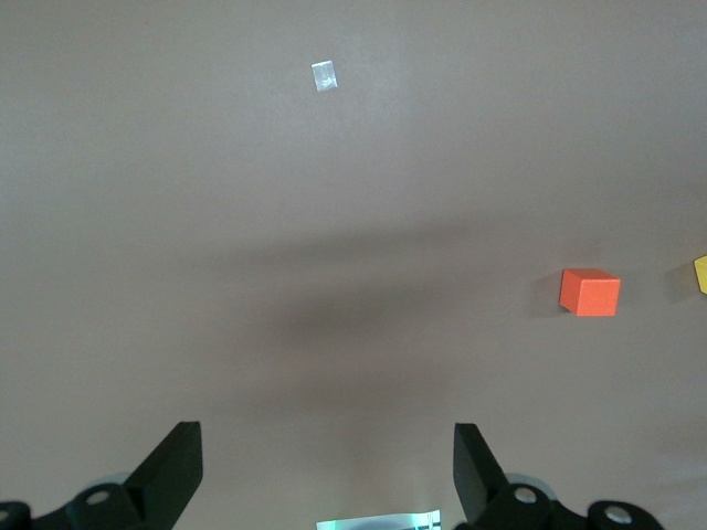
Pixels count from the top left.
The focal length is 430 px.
[request] What's the distance from my viewpoint to point [610, 342]?
[reply] About 59.7cm.
[request] depth of point [49, 440]
[reply] Somewhere near 60.9cm.
[request] Calculate the distance from point [683, 77] to point [399, 452].
[reply] ~61.0cm
[request] Need the closer of point [683, 77] and point [399, 452] to the camera.
[reply] Going with point [683, 77].
[request] Point [250, 388]: less than 100cm from camera? Reply YES or NO.
[reply] YES
[request] What's the depth to point [479, 339]?
[reply] 58.9cm, roughly.
[request] Tell me how far it is between point [148, 288] and point [610, 342].
[reply] Close to 63.3cm.
[request] I need the actual distance from point [479, 339] to point [49, 440], not the on-screen one.
[reply] They're about 62.9cm apart.
